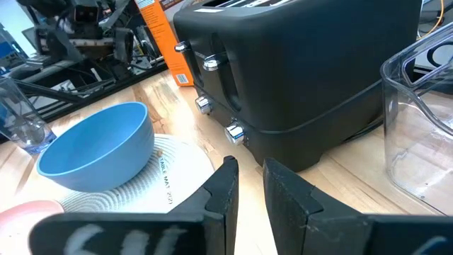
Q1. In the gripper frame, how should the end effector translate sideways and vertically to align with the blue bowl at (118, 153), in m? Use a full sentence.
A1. The sideways and vertical offset from the gripper's axis to the blue bowl at (118, 153) is 0.138 m to the left and 0.065 m down.

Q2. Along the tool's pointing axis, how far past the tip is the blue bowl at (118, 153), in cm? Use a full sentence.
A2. The axial distance from the jaws to the blue bowl at (118, 153) is 14.4 cm.

